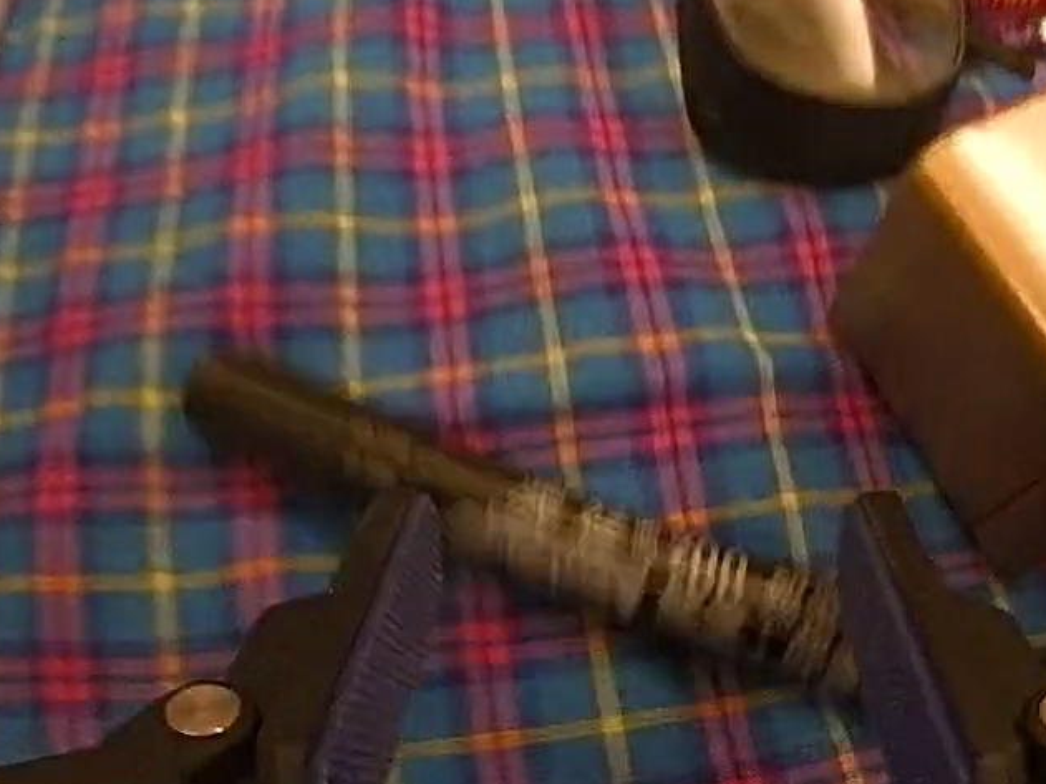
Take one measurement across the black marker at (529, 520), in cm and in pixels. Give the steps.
True size ≈ 1.4 cm
Opposite edges: (507, 578), (546, 479)
Size in the image = √((546 − 507)² + (578 − 479)²) = 106 px
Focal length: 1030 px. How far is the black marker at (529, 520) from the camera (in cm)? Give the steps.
Distance = focal length × true size ÷ size in the image = 1030 × 1.4 ÷ 106 = 13.6 cm
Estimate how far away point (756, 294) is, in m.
0.158
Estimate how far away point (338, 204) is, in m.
0.158
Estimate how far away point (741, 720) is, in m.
0.126
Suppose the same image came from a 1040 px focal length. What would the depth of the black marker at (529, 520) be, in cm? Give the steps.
Distance = focal length × true size ÷ size in the image = 1040 × 1.4 ÷ 106 = 13.7 cm
